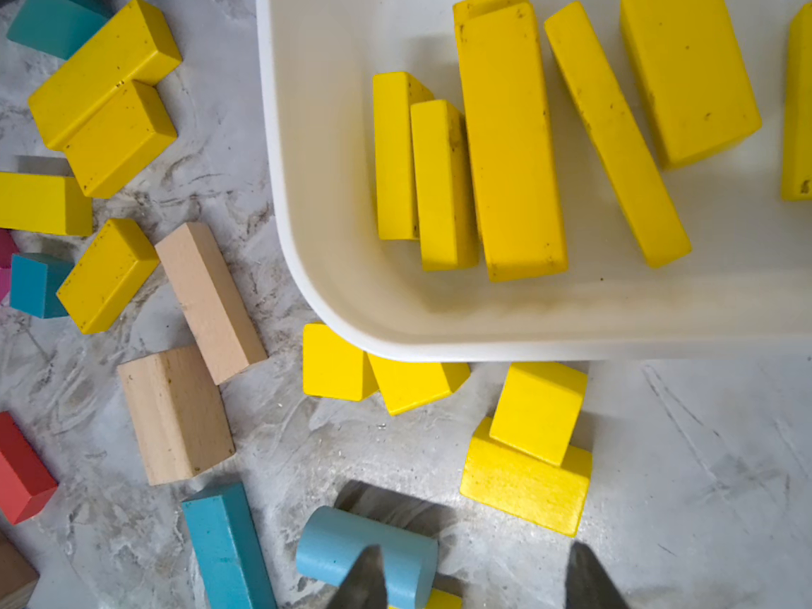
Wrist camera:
**Please say if the white tub at (279, 173) is on the left or right of the tool. Return JSON.**
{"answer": "left"}

**Does the TCP fall short of the white tub at (279, 173) after 140 millimetres along its heading? Return JSON.**
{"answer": false}

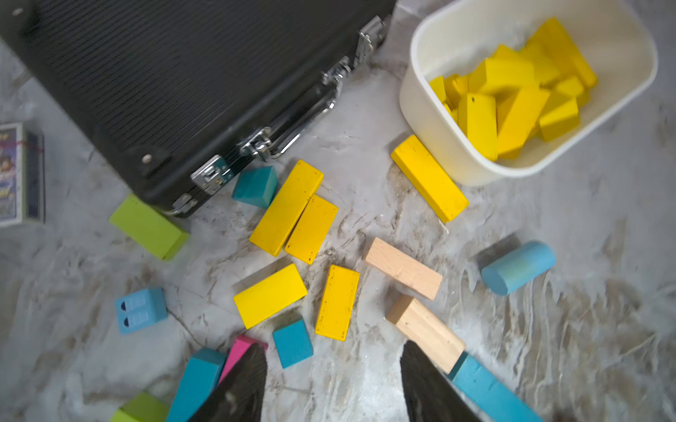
**Please say if the black case at (182, 73) is on the left or right of the tool. Return JSON.**
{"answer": "left"}

**Does the TCP fall short of the black case at (182, 73) after 66 millimetres along its heading? Return JSON.**
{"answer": true}

